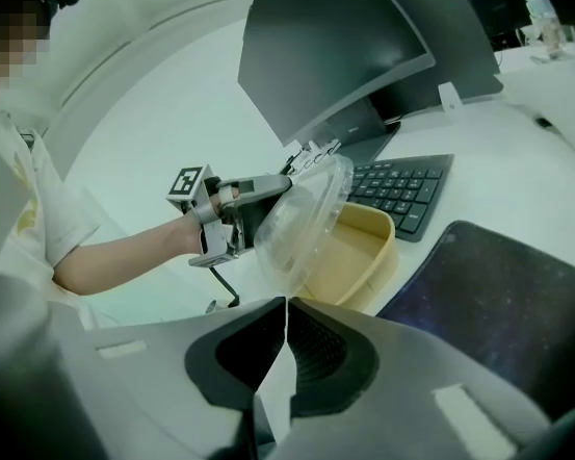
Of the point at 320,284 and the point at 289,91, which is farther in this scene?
the point at 289,91

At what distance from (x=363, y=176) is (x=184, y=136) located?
1622 mm

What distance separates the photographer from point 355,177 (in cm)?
25.2

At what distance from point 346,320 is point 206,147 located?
163.5 centimetres

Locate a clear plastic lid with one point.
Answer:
[303,219]

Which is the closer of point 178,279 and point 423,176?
point 423,176

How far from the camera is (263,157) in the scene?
1.411 meters

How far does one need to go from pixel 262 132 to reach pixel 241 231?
145.3 cm

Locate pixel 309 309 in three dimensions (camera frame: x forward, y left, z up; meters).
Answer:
(0.088, -0.013, -0.048)

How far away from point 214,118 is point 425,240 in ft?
5.644

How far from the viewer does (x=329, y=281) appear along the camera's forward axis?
18.0 centimetres

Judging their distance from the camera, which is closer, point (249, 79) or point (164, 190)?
point (249, 79)

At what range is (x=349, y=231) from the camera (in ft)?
0.653

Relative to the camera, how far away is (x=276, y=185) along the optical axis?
0.212m

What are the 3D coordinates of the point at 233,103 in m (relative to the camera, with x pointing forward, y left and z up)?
(1.217, 0.530, 1.208)

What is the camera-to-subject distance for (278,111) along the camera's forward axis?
0.407 m

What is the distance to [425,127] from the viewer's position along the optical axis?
211mm

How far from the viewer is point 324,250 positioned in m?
0.214
